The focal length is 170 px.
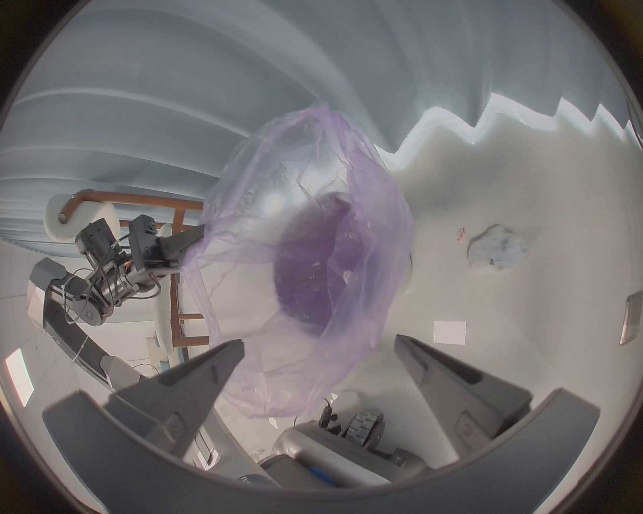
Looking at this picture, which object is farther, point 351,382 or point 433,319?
point 351,382

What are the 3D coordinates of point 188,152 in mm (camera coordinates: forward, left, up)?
(335, 341, 269)

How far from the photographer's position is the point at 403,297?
1.243ft

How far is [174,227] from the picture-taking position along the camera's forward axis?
424 millimetres

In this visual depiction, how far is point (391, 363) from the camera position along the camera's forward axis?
1.186 feet

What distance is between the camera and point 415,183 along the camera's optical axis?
38.1cm

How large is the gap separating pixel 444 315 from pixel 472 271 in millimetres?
108

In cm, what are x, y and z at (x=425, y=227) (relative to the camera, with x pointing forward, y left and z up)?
(36.4, -24.6, 6.9)

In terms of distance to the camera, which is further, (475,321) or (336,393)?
(336,393)

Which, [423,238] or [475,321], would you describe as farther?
[423,238]

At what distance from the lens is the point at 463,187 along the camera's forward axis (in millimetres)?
303

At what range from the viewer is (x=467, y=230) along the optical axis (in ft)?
0.977

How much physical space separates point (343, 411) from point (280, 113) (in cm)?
80.2

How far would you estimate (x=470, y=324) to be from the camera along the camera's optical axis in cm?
27.1

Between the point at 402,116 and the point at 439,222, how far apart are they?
25.7 centimetres

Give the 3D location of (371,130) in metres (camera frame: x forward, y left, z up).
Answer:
(0.318, -0.113, 0.279)

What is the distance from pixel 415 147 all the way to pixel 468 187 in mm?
175

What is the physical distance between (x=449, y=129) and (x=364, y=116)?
24.9cm

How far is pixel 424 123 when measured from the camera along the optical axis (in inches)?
13.48

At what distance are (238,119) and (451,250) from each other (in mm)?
525

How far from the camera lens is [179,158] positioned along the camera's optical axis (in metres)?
0.328
